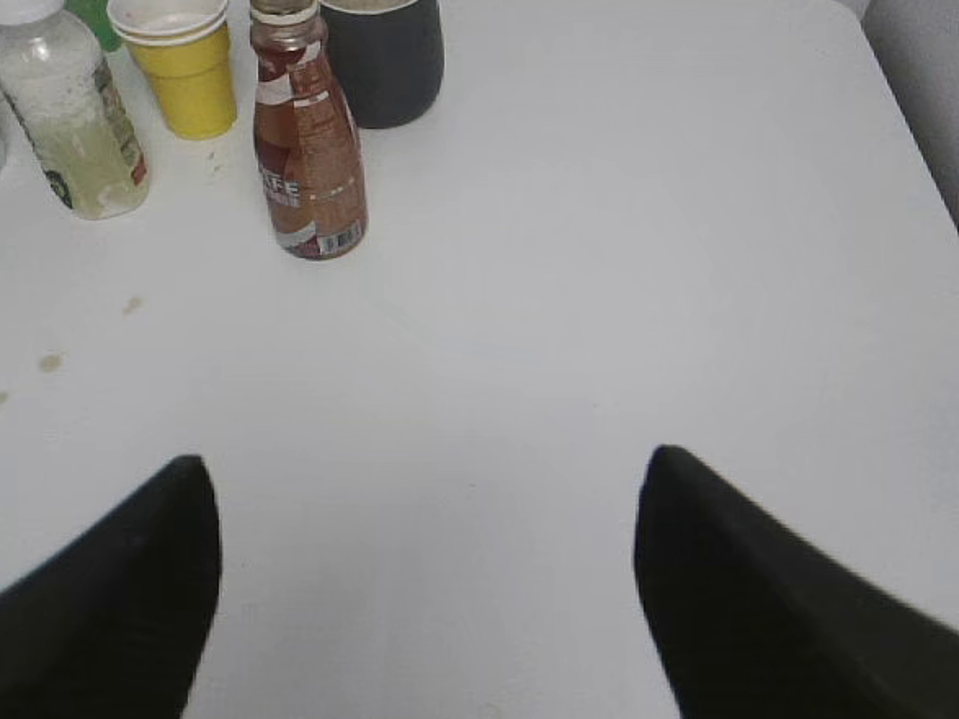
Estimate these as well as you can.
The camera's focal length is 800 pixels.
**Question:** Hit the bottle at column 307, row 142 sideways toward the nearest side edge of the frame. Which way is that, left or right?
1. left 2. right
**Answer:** 1

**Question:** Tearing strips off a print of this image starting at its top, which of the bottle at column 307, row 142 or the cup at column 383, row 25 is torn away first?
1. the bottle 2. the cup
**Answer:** 2

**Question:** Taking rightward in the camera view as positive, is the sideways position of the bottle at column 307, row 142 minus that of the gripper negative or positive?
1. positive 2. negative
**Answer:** 2

